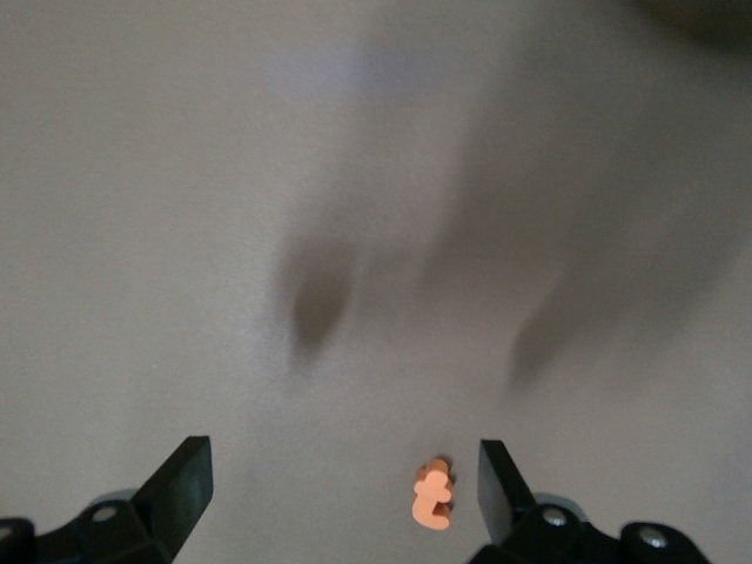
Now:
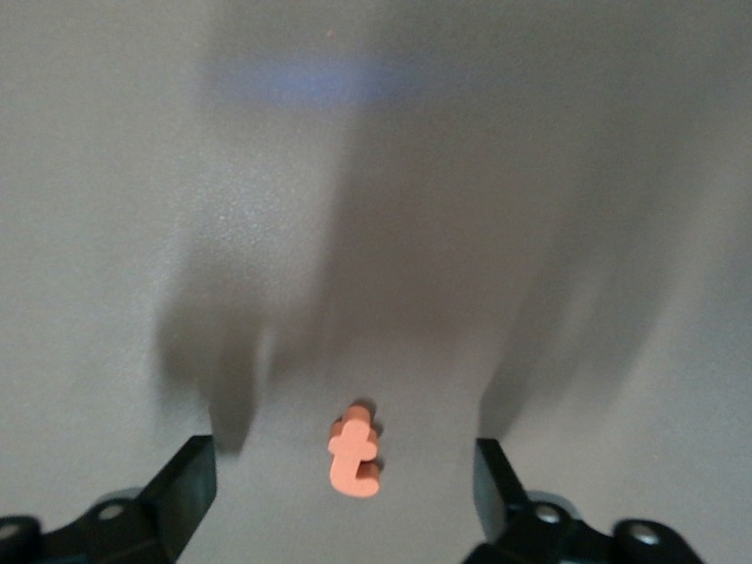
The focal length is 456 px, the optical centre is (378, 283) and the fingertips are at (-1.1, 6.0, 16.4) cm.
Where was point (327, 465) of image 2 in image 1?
[410, 501]
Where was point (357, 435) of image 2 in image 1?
[437, 482]
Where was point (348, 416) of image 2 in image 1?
[431, 466]
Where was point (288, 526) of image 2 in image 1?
[373, 547]
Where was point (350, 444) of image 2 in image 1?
[431, 488]
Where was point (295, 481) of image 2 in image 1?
[383, 508]
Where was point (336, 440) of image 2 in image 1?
[421, 483]
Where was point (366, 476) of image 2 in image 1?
[439, 513]
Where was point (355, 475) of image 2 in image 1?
[431, 512]
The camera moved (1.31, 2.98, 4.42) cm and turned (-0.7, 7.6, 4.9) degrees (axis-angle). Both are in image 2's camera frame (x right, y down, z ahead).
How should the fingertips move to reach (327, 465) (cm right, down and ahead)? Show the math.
In image 1: (410, 501)
Lens distortion: small
Corrected for the turn = (410, 501) rotated by (0.7, -7.6, -4.9) degrees = (368, 493)
Parallax in x = 368 - 327 = 41 px
Pixels from centre = 368 - 378 = -10 px
Depth = (focal length × move right - pixels from centre × move ahead) / parallax = (456 × 1.31 - (-10) × 4.42) / 41 = (597.36 - (-44.2)) / 41 = 641.56 / 41 = 15.6 cm
Right of the camera = (x - centre x) × depth / focal length = (327 - 378) × 15.6 / 456 = -1.7 cm
Down from the camera = (y - centre y) × depth / focal length = (465 - 283) × 15.6 / 456 = 6.2 cm
From the fingertips = (right, down, depth) - fingertips = (-1.7, 6.2, 15.6) - (-1.1, 6.0, 16.4) = (-0.6, 0.2, -0.8) cm
Between the fingers? yes
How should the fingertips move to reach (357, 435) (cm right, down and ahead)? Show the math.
In image 1: (437, 482)
Lens distortion: small
Corrected for the turn = (437, 482) rotated by (0.7, -7.6, -4.9) degrees = (392, 470)
Parallax in x = 392 - 357 = 35 px
Pixels from centre = 392 - 378 = 14 px
Depth = (focal length × move right - pixels from centre × move ahead) / parallax = (456 × 1.31 - 14 × 4.42) / 35 = (597.36 - 61.88) / 35 = 535.48 / 35 = 15.3 cm
Right of the camera = (x - centre x) × depth / focal length = (357 - 378) × 15.3 / 456 = -0.7 cm
Down from the camera = (y - centre y) × depth / focal length = (435 - 283) × 15.3 / 456 = 5.1 cm
From the fingertips = (right, down, depth) - fingertips = (-0.7, 5.1, 15.3) - (-1.1, 6.0, 16.4) = (0.4, -0.9, -1.1) cm
Between the fingers? yes
